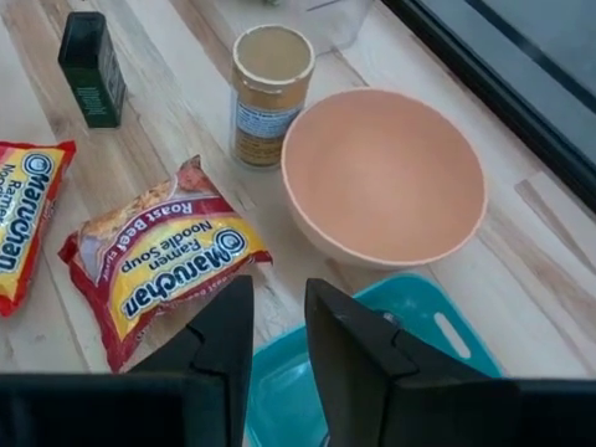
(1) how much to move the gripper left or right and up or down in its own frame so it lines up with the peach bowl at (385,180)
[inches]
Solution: It's 4.4 inches to the right and 1.2 inches down in the gripper's frame.
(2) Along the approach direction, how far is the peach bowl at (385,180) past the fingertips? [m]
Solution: It's 0.246 metres.
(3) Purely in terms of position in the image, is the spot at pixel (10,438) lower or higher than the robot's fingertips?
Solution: The spot at pixel (10,438) is lower in the image.
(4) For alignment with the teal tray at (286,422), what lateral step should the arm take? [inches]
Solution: About 0.7 inches to the right.
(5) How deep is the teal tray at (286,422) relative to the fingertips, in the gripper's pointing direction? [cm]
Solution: 11.5 centimetres more.
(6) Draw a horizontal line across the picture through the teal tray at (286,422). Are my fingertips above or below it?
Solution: In the picture, the fingertips are above the teal tray at (286,422).
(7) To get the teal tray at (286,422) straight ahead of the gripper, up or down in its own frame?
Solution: For pointing at the teal tray at (286,422), the required vertical shift in the tool frame is down.
